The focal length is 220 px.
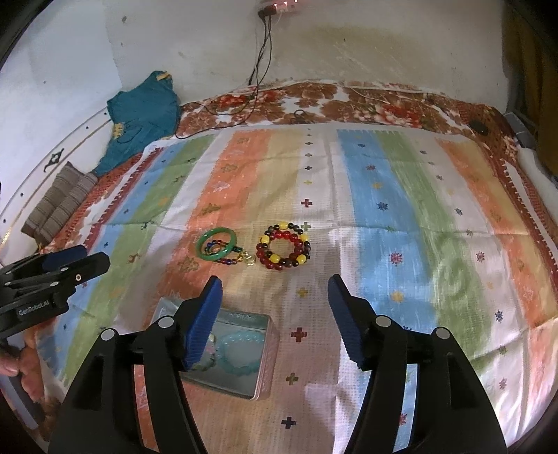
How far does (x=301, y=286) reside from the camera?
288 mm

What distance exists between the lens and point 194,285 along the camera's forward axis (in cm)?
31.2

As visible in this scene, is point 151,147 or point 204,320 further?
point 151,147

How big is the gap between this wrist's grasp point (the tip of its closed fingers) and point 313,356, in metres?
0.151

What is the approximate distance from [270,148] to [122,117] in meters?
0.883

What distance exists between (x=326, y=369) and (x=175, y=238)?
13.49 inches

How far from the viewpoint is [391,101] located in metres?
0.638

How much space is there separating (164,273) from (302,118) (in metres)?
0.631

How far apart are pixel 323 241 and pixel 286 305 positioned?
0.117 metres

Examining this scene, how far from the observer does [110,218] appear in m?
0.466

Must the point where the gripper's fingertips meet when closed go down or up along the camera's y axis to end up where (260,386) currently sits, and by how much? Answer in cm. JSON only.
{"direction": "down", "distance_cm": 10.9}

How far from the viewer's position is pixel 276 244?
34.6cm

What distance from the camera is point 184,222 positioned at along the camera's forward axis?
407 mm

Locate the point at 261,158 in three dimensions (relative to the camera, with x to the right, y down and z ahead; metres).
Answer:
(-0.042, -0.177, 0.519)

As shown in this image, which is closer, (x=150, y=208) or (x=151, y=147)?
(x=150, y=208)

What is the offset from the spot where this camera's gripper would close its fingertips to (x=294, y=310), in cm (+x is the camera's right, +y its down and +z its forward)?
(2.0, 7.1, 13.9)

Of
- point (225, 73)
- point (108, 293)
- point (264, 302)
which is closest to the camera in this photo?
point (264, 302)

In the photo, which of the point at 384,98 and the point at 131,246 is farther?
the point at 384,98

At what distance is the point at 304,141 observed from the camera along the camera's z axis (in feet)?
1.807

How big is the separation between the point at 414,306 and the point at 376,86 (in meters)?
0.870

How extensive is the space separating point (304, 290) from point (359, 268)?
0.086 meters

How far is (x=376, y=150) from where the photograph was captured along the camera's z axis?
49.4cm

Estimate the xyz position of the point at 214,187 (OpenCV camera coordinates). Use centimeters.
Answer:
(-14.6, -9.2, 46.7)

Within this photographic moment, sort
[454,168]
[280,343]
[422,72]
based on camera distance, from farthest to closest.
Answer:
[422,72] → [454,168] → [280,343]

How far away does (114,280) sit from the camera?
32.6 cm

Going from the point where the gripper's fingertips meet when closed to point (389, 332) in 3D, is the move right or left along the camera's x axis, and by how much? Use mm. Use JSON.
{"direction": "right", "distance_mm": 41}

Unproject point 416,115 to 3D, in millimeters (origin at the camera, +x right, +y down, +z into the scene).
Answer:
(508, -415, 591)
